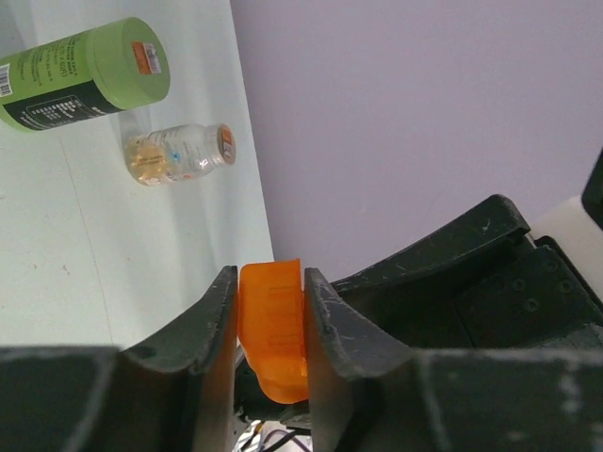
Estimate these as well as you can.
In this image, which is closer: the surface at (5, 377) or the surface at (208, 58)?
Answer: surface at (5, 377)
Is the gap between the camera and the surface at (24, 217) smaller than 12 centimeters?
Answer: Nope.
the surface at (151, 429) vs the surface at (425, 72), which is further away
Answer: surface at (425, 72)
